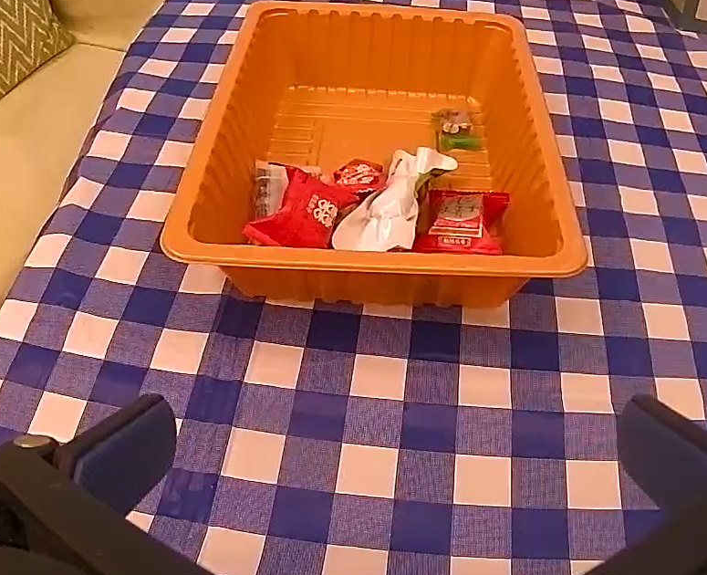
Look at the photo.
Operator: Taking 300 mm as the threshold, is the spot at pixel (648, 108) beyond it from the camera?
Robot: yes
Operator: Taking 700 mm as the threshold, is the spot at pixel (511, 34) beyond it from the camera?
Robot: no
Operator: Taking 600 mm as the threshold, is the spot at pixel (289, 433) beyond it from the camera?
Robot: no
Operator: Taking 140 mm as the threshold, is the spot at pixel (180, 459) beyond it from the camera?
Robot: yes
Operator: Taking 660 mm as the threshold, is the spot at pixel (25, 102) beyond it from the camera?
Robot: yes
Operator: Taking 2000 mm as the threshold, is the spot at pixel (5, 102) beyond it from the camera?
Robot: no
